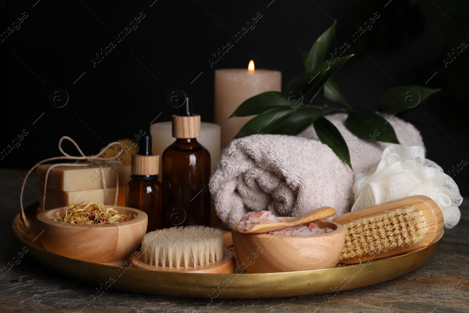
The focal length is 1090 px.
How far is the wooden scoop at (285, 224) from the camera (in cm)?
93.3
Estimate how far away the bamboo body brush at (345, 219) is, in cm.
94.5
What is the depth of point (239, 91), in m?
1.119
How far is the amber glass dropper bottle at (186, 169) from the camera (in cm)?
101.6
